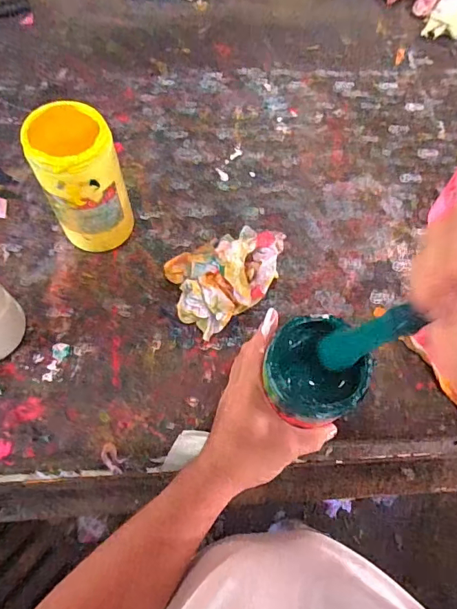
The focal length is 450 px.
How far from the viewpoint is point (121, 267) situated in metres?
0.610

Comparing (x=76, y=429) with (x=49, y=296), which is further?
(x=49, y=296)

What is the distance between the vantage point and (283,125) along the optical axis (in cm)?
73.1

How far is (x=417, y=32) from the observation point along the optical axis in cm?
83.6

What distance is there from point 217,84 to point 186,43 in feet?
0.375

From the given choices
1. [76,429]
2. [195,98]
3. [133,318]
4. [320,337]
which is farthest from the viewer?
[195,98]

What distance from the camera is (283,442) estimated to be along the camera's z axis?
41.9cm

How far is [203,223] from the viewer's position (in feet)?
2.122

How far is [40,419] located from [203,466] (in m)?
0.225

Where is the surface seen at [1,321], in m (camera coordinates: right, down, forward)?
(-0.252, 0.020, 0.503)

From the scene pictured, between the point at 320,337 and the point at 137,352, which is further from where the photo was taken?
the point at 137,352

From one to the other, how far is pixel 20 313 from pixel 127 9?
61.5 cm

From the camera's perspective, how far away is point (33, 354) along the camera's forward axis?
55.4 centimetres

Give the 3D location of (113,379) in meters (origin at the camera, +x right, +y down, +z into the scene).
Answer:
(-0.139, 0.092, 0.543)

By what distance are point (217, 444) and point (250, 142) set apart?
48.5 centimetres

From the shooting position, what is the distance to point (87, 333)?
0.567m

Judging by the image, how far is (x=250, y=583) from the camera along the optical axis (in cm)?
33.7

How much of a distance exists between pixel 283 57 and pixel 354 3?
0.686ft

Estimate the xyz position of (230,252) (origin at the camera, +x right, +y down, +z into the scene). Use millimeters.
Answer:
(2, -63, 552)

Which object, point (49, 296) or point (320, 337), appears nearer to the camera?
point (320, 337)

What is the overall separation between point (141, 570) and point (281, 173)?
55.6 centimetres

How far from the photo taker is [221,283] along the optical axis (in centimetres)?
54.7

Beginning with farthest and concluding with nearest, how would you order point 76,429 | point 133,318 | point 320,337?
point 133,318, point 76,429, point 320,337
